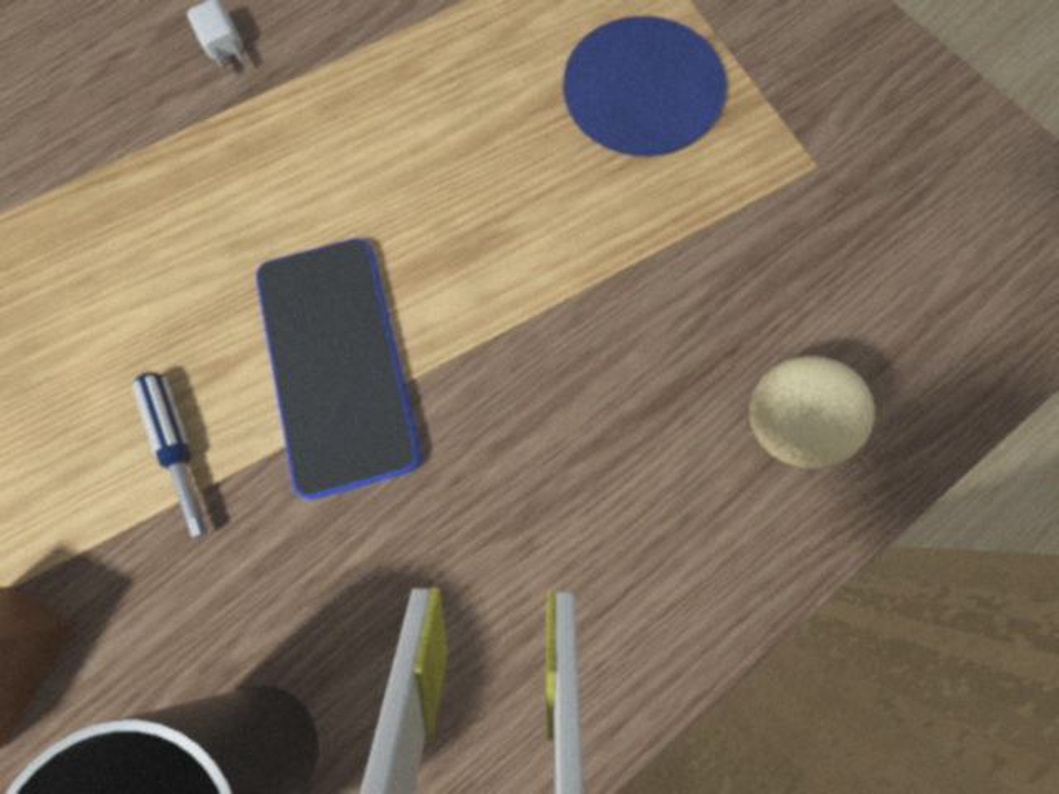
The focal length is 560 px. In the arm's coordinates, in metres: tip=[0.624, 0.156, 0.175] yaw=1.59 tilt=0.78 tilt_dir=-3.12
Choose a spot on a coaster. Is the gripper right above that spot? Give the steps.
Coaster: at (644, 86)
Spot straight below the gripper: (522, 567)
Gap right in the image ≈ 0.071 m
Gap up in the image ≈ 0.298 m
Image right, in the arm's axes = (cos(yaw), sin(yaw)) = (cos(1.59), sin(1.59)) = (-0.019, 1.000)
Image up, in the arm's axes = (-sin(yaw), cos(yaw)) = (-1.000, -0.019)
Move = gap right × image right + gap up × image up = 0.071 × (-0.019, 1.000) + 0.298 × (-1.000, -0.019) = (-0.299, 0.065) m
Goal = tip + move = (0.624, 0.156) + (-0.299, 0.065) = (0.325, 0.221) m
Distance to move = √((-0.299)² + 0.065²) = 0.306 m
Lined up (within 0.02 m)? 0.306 ≥ 0.02, so no
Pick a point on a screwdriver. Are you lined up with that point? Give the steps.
Screwdriver: at (169, 442)
Spot straight below the gripper: (522, 567)
Gap right in the image ≈ -0.191 m
Gap up in the image ≈ 0.061 m
Image right, in the arm's axes = (cos(yaw), sin(yaw)) = (cos(1.59), sin(1.59)) = (-0.019, 1.000)
Image up, in the arm's axes = (-sin(yaw), cos(yaw)) = (-1.000, -0.019)
Move = gap right × image right + gap up × image up = -0.191 × (-0.019, 1.000) + 0.061 × (-1.000, -0.019) = (-0.057, -0.192) m
Goal = tip + move = (0.624, 0.156) + (-0.057, -0.192) = (0.567, -0.036) m
Distance to move = √((-0.057)² + (-0.192)²) = 0.200 m
Lined up (within 0.02 m)? 0.200 ≥ 0.02, so no
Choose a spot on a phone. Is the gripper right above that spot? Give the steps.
Phone: at (336, 369)
Spot straight below the gripper: (522, 567)
Gap right in the image ≈ -0.107 m
Gap up in the image ≈ 0.105 m
Image right, in the arm's axes = (cos(yaw), sin(yaw)) = (cos(1.59), sin(1.59)) = (-0.019, 1.000)
Image up, in the arm's axes = (-sin(yaw), cos(yaw)) = (-1.000, -0.019)
Move = gap right × image right + gap up × image up = -0.107 × (-0.019, 1.000) + 0.105 × (-1.000, -0.019) = (-0.103, -0.109) m
Goal = tip + move = (0.624, 0.156) + (-0.103, -0.109) = (0.521, 0.047) m
Distance to move = √((-0.103)² + (-0.109)²) = 0.150 m
Lined up (within 0.02 m)? 0.150 ≥ 0.02, so no
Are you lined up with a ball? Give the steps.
Ball: at (811, 412)
Spot straight below the gripper: (522, 567)
Gap right in the image ≈ 0.133 m
Gap up in the image ≈ 0.075 m
Image right, in the arm's axes = (cos(yaw), sin(yaw)) = (cos(1.59), sin(1.59)) = (-0.019, 1.000)
Image up, in the arm's axes = (-sin(yaw), cos(yaw)) = (-1.000, -0.019)
Move = gap right × image right + gap up × image up = 0.133 × (-0.019, 1.000) + 0.075 × (-1.000, -0.019) = (-0.078, 0.132) m
Goal = tip + move = (0.624, 0.156) + (-0.078, 0.132) = (0.546, 0.288) m
Distance to move = √((-0.078)² + 0.132²) = 0.153 m
Lined up (within 0.02 m)? 0.153 ≥ 0.02, so no
